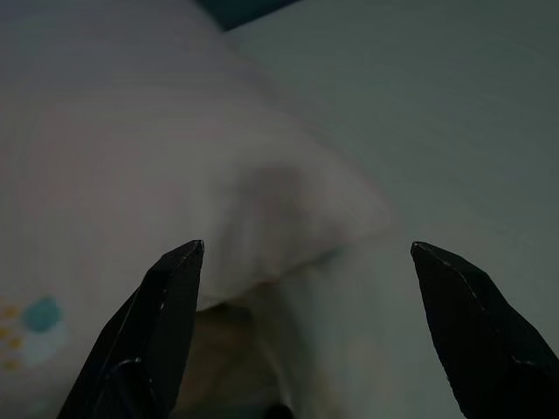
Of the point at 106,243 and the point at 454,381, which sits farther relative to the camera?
the point at 106,243

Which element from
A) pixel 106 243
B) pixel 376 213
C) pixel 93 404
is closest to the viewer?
pixel 93 404

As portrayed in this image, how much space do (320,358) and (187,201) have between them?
18.5 centimetres

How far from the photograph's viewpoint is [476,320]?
7.8cm

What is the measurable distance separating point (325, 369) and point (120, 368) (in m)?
0.285

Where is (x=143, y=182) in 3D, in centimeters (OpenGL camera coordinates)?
(-10.1, 1.6, -26.5)

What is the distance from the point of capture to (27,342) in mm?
248

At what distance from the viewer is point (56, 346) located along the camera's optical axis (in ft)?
0.814

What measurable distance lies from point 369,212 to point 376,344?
12.6 centimetres

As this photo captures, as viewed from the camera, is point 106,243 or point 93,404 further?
point 106,243

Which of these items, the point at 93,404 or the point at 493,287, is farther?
the point at 493,287

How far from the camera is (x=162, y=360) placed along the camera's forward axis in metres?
0.076

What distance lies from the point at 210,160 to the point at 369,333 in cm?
20.6

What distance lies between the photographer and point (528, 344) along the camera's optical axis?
0.069 m

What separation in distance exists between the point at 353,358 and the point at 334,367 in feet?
0.060

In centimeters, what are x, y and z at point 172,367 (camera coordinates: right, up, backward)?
(-2.4, -3.7, -8.0)

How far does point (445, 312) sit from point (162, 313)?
0.070 meters

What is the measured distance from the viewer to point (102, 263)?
0.826 feet

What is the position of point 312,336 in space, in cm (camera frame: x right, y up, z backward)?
(3.1, -12.3, -32.7)

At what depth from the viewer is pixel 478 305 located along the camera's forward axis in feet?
0.256

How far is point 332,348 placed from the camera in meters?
0.318

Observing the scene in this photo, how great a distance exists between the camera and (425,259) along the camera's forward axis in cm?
10.5

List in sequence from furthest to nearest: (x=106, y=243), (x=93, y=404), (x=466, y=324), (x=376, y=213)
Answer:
(x=376, y=213) → (x=106, y=243) → (x=466, y=324) → (x=93, y=404)
